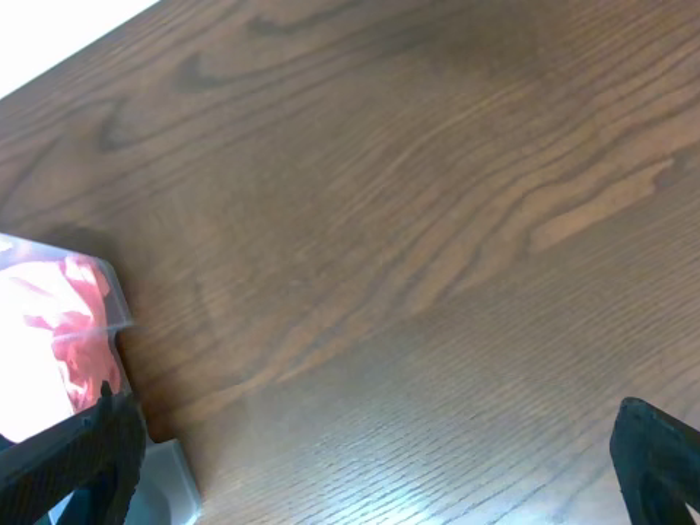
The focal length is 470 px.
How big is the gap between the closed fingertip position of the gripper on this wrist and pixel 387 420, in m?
0.28

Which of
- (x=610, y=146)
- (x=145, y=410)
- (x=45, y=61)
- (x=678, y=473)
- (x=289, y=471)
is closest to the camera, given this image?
(x=678, y=473)

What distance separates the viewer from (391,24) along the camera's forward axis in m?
0.38

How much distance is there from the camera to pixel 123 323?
1.314 ft

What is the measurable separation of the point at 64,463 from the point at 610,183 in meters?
0.36

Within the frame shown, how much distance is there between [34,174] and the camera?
44.5cm

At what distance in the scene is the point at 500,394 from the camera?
0.34m

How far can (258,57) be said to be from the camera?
0.41m

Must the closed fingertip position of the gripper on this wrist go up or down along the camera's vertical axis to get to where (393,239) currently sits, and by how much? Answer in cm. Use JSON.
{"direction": "up", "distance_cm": 5.2}

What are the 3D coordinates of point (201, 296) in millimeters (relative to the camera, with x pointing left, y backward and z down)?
(122, -401, 28)

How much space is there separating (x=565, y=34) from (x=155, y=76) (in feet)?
1.13

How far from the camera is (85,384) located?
34.9cm

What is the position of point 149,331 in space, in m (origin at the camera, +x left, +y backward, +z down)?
(0.168, -0.409, 0.058)

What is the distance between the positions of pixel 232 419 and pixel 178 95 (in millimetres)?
279

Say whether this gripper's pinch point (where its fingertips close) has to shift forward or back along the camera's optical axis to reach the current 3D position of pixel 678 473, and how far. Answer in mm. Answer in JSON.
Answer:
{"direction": "back", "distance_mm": 22}

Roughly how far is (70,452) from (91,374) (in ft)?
1.06

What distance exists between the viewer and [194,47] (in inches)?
16.48

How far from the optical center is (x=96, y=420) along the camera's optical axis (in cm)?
8.2

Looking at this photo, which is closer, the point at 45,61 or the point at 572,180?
the point at 572,180

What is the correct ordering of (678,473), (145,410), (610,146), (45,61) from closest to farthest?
(678,473) → (610,146) → (145,410) → (45,61)

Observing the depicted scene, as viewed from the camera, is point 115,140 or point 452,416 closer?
point 452,416

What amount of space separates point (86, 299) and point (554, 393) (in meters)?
0.36

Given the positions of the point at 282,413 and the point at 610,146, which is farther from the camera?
the point at 282,413

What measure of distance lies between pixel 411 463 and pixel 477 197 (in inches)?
8.16

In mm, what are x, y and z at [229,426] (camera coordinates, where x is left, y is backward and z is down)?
(96, -388, 132)

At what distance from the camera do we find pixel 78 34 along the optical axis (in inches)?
16.99

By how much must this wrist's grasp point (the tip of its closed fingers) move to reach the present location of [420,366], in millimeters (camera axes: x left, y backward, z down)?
(-49, -263, 45)
